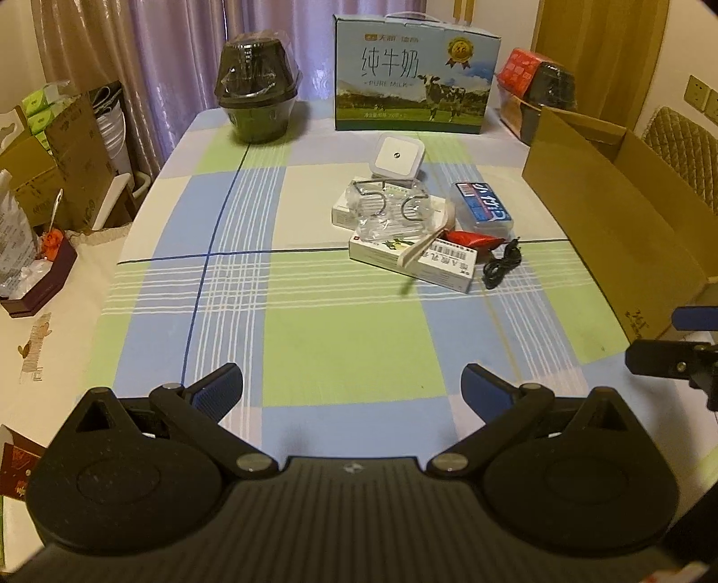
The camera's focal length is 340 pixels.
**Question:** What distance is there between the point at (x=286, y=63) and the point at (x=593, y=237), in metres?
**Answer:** approx 0.489 m

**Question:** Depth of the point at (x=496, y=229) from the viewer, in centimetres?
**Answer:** The point at (x=496, y=229) sits about 35.3 cm away.

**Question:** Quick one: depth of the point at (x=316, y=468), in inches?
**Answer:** It's about 2.3 in away.

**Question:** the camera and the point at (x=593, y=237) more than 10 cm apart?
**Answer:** yes

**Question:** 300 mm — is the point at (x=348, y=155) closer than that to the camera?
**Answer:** no

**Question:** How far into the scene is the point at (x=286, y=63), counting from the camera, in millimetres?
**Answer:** Depth: 419 mm.

